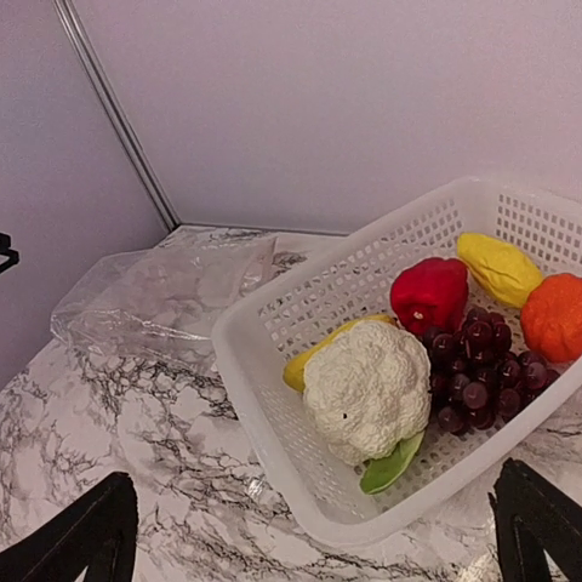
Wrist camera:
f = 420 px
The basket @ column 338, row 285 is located 33.1 cm from the end effector's fingertips.
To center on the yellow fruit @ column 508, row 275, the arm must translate right.
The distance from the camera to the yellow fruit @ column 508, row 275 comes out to 36.8 cm.
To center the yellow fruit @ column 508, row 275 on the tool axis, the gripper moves 19.1 cm to the right and 6.3 cm down.
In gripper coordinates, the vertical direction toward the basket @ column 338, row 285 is down.
